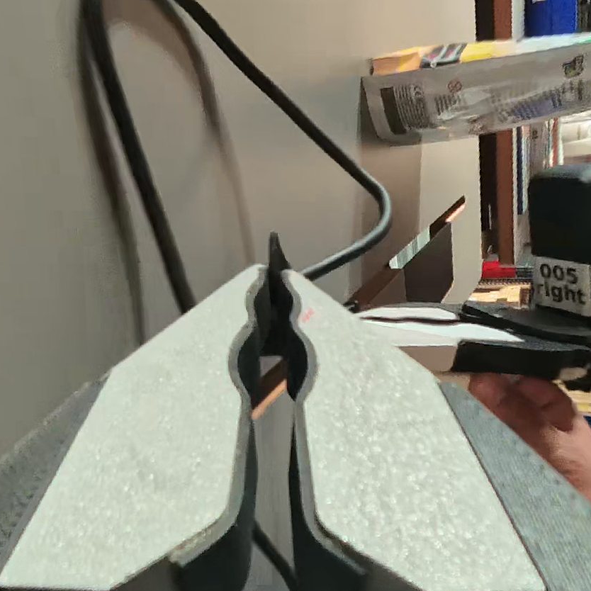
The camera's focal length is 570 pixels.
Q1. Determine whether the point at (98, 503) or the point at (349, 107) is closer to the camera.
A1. the point at (98, 503)

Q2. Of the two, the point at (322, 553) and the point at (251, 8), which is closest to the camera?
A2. the point at (322, 553)

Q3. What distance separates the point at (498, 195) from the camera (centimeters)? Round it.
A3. 120 cm

